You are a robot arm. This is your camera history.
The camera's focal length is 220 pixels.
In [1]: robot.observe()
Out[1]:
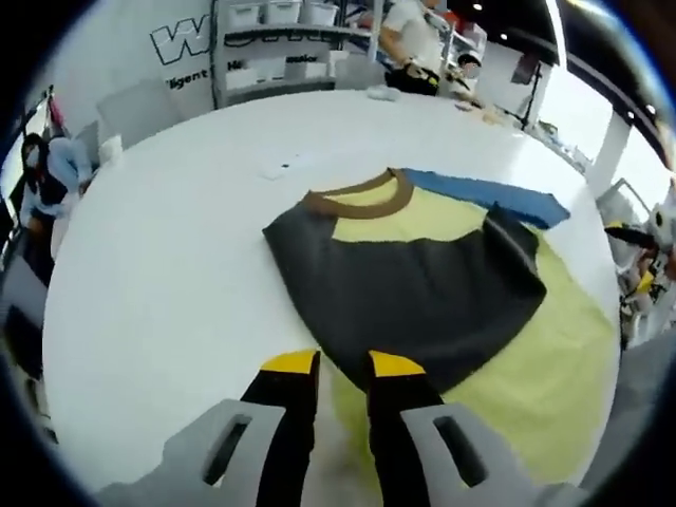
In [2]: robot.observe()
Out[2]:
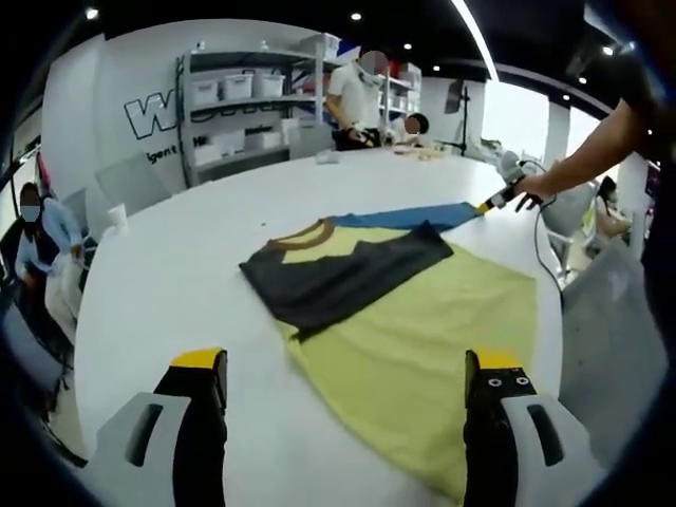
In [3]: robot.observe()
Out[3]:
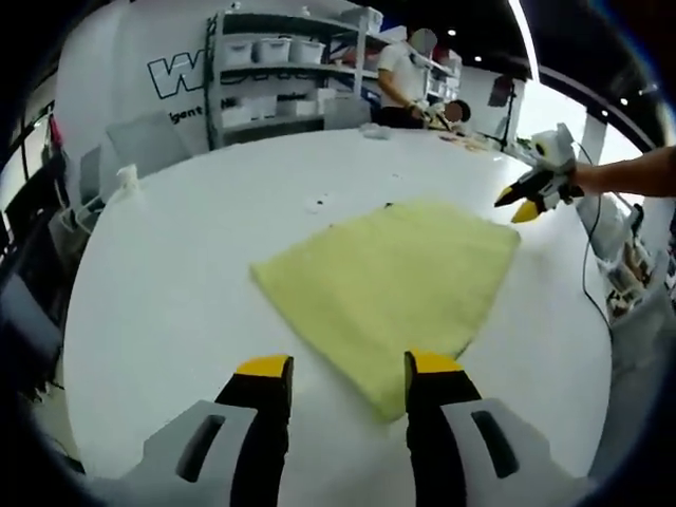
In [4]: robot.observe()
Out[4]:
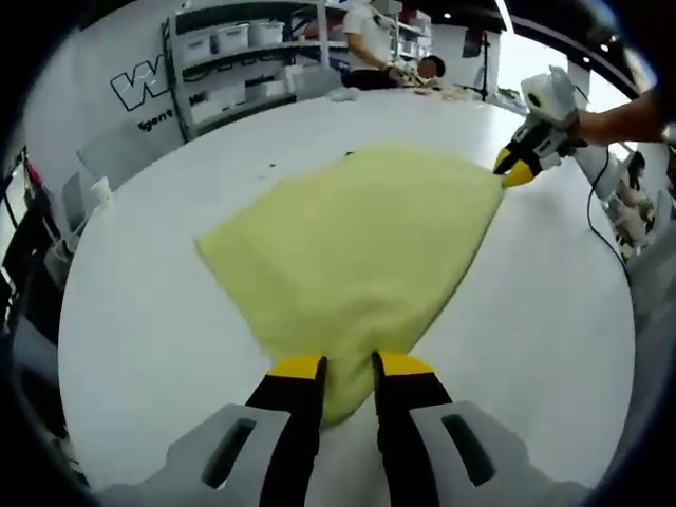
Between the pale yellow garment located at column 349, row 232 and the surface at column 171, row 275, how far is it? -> approx. 0.182 metres
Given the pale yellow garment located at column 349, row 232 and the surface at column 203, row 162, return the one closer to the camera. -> the pale yellow garment located at column 349, row 232
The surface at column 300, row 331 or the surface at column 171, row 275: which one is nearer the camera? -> the surface at column 300, row 331
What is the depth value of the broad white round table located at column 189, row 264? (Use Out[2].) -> approx. 0.337 metres
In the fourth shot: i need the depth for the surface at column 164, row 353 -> approx. 0.122 metres
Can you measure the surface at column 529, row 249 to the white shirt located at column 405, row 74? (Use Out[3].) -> approx. 1.409 metres
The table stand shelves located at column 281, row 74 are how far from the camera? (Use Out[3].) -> approx. 1.892 metres
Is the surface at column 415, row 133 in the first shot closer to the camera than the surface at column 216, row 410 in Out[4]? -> no
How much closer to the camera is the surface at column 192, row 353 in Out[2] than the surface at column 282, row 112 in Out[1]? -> 0.411 metres
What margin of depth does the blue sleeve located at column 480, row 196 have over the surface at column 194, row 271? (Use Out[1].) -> approx. 0.108 metres
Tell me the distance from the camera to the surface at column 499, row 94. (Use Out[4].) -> approx. 2.080 metres
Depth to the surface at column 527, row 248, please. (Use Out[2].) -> approx. 0.391 metres
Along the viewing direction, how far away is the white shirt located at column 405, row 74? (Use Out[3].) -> approx. 1.090 metres
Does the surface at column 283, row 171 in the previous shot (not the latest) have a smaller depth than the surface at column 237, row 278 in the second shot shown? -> no
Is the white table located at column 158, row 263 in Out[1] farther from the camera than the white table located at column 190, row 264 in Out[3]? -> no
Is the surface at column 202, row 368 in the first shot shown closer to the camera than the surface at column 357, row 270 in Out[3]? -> yes
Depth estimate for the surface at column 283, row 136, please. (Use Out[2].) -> approx. 2.174 metres
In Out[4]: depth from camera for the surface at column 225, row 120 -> approx. 1.766 metres
